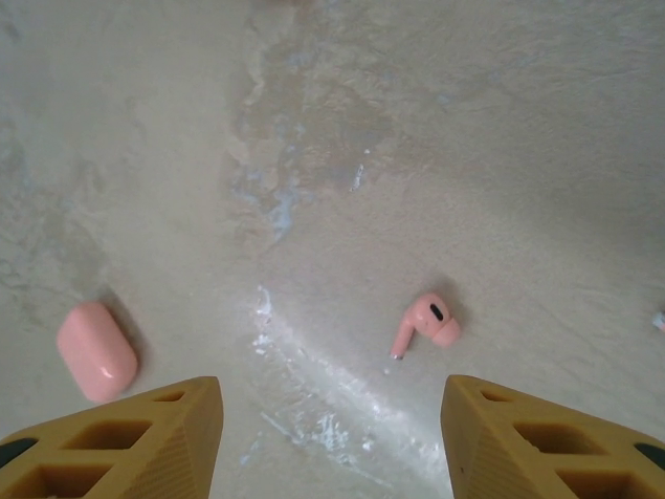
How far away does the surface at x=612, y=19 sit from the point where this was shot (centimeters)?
13.8 cm
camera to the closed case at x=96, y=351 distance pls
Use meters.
0.245 m
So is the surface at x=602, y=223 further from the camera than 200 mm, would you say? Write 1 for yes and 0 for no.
0
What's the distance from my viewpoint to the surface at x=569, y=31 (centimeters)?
14.3 cm
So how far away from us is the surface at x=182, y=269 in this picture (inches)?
9.1 in
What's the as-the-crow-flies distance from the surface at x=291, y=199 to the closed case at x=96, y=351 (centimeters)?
15.6 cm
